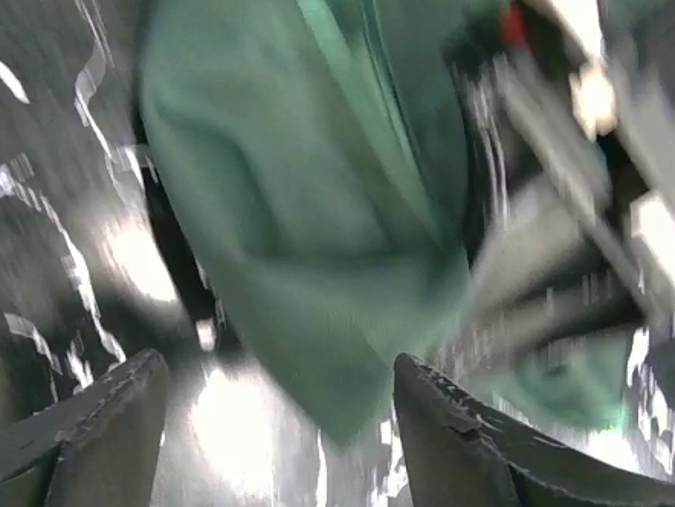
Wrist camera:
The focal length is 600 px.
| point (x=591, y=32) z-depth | 142mm |
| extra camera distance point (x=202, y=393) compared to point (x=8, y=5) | 28mm |
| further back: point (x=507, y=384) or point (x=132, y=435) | Point (x=507, y=384) |
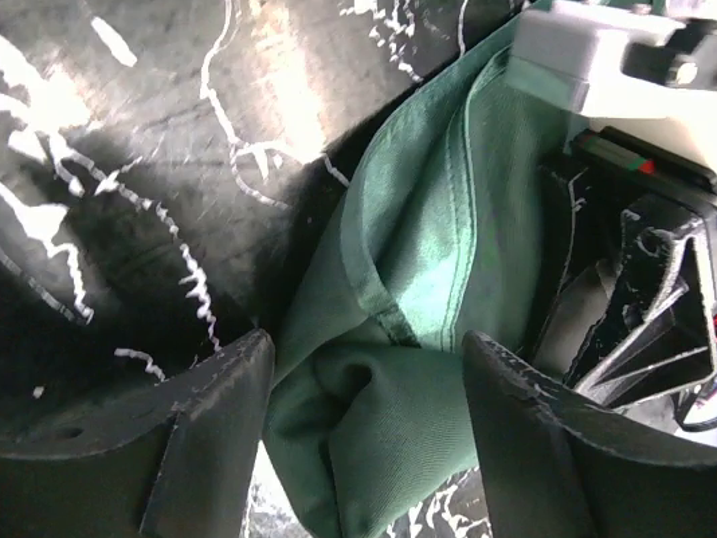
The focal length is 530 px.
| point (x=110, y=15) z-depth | 107mm |
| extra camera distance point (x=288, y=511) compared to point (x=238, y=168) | 47mm |
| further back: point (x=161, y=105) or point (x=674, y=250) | Point (x=674, y=250) |
